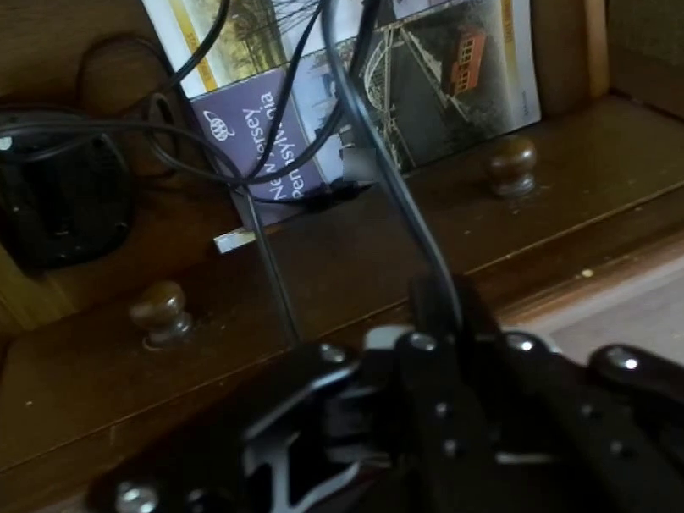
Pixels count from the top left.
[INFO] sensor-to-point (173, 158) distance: 37.8 centimetres
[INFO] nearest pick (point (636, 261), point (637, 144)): point (636, 261)
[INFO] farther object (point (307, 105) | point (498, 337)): point (307, 105)
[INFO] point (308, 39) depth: 36.1 centimetres
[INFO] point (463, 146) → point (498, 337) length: 31.1 centimetres
